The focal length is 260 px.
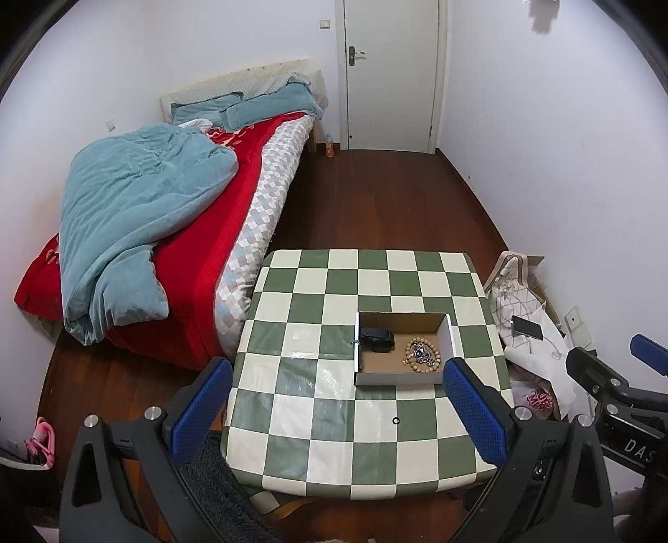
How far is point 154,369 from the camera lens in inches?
35.26

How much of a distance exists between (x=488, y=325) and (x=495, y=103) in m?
1.425

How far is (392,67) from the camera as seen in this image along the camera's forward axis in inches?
61.31

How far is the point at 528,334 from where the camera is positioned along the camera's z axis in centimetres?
73.4

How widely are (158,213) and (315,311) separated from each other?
1.830 ft

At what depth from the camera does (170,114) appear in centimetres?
171.5

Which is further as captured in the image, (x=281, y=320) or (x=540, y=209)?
(x=540, y=209)

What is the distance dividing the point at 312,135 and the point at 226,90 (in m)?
0.947

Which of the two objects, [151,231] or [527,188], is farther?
[527,188]

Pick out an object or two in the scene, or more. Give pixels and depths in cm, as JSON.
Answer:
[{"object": "white door", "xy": [390, 75], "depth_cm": 162.7}, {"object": "crumpled teal duvet", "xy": [138, 222], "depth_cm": 55.7}, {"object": "low bench", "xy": [368, 401], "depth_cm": 43.1}, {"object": "unmade bed", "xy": [175, 217], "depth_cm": 64.8}, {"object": "floor", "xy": [376, 201], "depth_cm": 164.0}, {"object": "red blanket", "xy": [201, 259], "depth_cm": 60.8}]

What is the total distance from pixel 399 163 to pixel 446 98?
2.673 feet

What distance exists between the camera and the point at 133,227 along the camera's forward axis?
542 mm

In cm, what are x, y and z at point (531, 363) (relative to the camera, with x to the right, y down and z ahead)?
(64.5, 26.4, 63.5)

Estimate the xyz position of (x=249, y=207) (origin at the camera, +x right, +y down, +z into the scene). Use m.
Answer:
(-0.292, -0.257, 0.804)

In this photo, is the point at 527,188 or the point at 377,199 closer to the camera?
the point at 527,188

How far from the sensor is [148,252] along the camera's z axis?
1.769ft

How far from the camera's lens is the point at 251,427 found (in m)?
0.397

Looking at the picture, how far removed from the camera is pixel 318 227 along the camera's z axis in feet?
4.799
